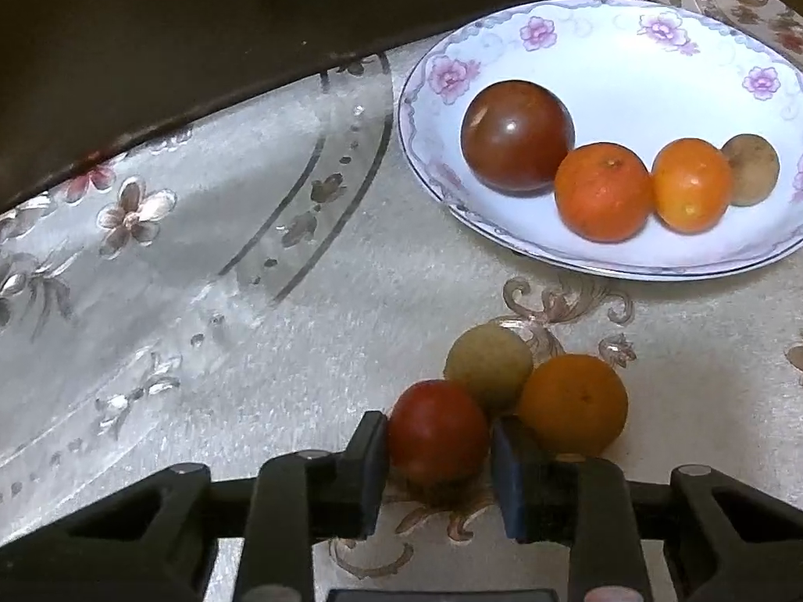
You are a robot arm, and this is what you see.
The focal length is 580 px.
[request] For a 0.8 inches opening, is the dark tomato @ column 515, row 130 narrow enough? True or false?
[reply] false
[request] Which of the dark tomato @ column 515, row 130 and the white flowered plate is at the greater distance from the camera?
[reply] the white flowered plate
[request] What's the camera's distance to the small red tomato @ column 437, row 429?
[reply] 5.6 inches
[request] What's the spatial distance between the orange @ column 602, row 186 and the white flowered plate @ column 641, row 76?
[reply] 4.2 inches
